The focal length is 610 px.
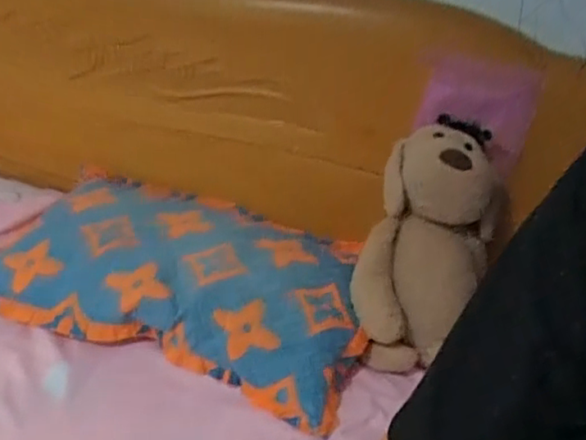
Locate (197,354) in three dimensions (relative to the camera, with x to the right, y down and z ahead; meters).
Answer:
(-0.156, 0.220, 0.991)

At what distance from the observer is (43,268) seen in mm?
1068

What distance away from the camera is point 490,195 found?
1090 millimetres

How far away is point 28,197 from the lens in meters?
1.33

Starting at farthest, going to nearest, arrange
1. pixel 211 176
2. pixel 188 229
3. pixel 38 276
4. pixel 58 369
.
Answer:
pixel 211 176, pixel 188 229, pixel 38 276, pixel 58 369

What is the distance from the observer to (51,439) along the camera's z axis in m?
0.88

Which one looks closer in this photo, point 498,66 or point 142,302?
point 142,302

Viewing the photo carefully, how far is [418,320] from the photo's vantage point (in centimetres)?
108.2

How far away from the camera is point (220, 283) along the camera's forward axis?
104.3cm

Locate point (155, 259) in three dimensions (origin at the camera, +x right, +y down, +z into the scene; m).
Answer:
(-0.243, 0.070, 1.064)

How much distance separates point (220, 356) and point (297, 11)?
2.220ft

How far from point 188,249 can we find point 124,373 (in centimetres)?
24.4

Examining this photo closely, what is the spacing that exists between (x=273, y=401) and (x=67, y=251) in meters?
0.44

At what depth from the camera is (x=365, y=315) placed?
1.07 m

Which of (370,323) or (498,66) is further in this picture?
(498,66)

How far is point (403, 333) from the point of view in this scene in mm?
1081

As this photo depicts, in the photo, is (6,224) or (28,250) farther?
(6,224)

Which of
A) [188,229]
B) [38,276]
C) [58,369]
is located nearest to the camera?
[58,369]

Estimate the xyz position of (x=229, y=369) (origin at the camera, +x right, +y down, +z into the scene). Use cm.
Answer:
(-10.4, 24.7, 99.8)

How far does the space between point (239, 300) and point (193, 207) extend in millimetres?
281

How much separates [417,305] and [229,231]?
0.38 m

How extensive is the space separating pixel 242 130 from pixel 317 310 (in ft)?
1.56

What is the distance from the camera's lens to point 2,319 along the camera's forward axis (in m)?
1.03
